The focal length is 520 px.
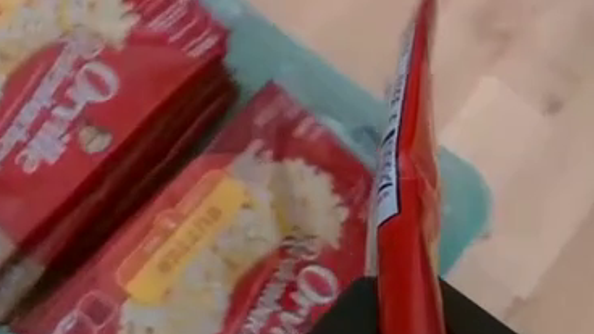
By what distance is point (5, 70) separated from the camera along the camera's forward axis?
236 mm

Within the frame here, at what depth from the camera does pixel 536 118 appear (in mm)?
296

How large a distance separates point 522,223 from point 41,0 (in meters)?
0.256

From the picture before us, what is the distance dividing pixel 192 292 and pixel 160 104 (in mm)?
80

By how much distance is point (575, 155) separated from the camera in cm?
28.8

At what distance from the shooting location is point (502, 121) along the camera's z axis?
0.969 feet

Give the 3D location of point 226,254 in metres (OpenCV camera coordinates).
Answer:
(-0.028, 0.035, 0.212)

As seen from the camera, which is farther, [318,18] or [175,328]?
[318,18]

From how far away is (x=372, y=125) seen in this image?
0.769 feet

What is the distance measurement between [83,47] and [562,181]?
25.1 cm

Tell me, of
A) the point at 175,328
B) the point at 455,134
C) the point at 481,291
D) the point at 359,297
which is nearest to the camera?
the point at 359,297

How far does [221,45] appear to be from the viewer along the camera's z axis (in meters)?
0.241

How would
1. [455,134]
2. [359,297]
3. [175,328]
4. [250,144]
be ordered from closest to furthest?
[359,297] → [175,328] → [250,144] → [455,134]

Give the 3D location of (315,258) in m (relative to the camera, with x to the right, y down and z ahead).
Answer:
(0.008, 0.037, 0.210)

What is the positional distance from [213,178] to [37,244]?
0.252ft

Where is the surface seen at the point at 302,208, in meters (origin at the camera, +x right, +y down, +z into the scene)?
(0.003, 0.018, 0.216)

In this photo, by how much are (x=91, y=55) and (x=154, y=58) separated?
0.086ft

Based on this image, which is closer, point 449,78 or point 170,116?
point 170,116

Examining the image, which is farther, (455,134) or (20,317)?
(455,134)

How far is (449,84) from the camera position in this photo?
0.304 m

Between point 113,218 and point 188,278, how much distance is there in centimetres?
5.5

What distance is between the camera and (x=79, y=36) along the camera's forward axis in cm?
24.0

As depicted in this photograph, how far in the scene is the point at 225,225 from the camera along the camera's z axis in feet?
0.709
